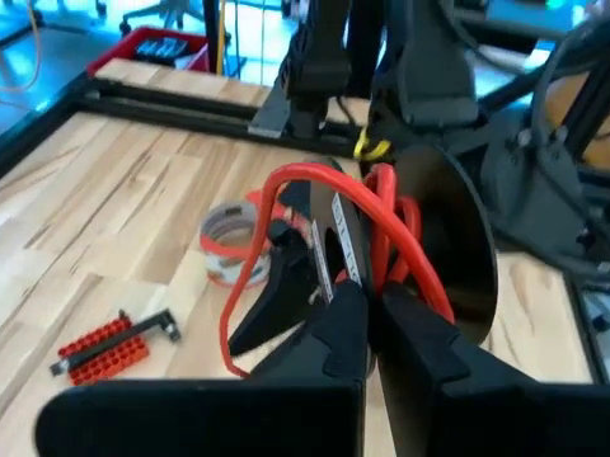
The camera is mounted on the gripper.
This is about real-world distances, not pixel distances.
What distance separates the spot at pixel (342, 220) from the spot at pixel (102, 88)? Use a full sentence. The real-world distance between the spot at pixel (342, 220) and the spot at pixel (102, 88) is approximately 28 in.
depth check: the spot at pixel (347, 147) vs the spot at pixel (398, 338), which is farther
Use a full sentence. Of the spot at pixel (347, 147) and the spot at pixel (398, 338), the more distant from the viewpoint is the spot at pixel (347, 147).
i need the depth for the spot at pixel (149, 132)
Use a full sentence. The picture puts the spot at pixel (149, 132) at a depth of 25 in.
